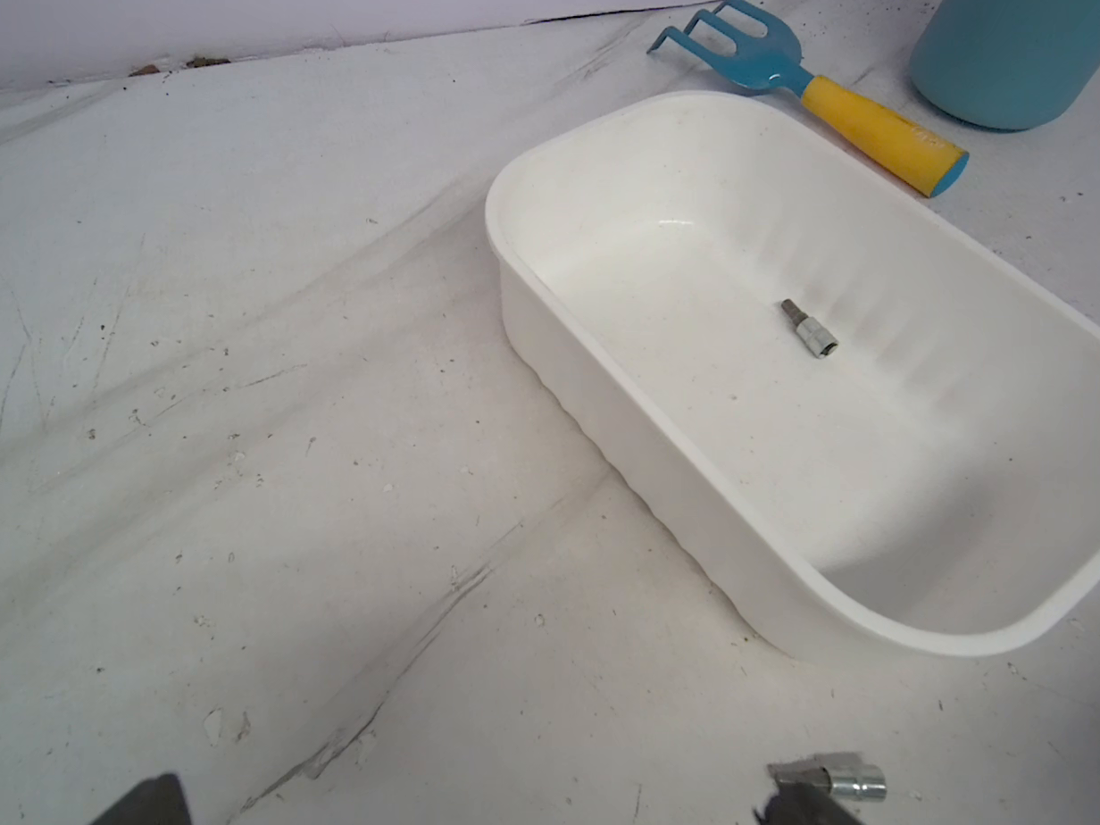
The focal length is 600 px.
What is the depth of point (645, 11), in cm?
45.9
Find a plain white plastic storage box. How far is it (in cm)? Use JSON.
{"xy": [904, 491], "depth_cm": 25.9}
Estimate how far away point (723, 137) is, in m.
0.299
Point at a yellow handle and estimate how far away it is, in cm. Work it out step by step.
Position in the image: (899, 145)
Endpoints: (804, 93), (955, 179)
Size in the image = √((955 − 804)² + (179 − 93)²) = 174 px
True size ≈ 10.2 cm
Depth = focal length × true size / size in the image = 600 × 10.2 / 174 = 35.2 cm
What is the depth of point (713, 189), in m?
0.319
